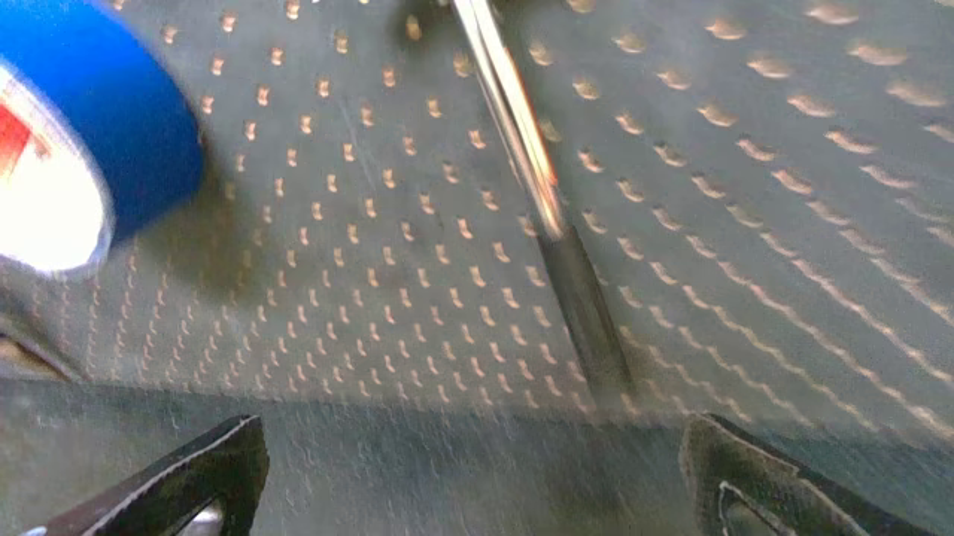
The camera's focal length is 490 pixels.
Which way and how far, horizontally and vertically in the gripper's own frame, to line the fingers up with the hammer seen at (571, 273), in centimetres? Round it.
The in-plane displacement from the gripper axis to the hammer seen at (571, 273) amounts to 4 centimetres to the right and 2 centimetres down.
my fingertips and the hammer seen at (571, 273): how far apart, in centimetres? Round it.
About 11 centimetres.
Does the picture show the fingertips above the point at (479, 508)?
Yes.
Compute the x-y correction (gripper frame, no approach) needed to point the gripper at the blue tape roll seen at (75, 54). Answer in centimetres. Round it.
The gripper should go 14 centimetres to the left and 6 centimetres up.
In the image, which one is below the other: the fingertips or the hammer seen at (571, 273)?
The fingertips appear below the hammer seen at (571, 273) in the image.
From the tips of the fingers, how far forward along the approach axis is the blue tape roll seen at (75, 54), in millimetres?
Something like 101 millimetres.
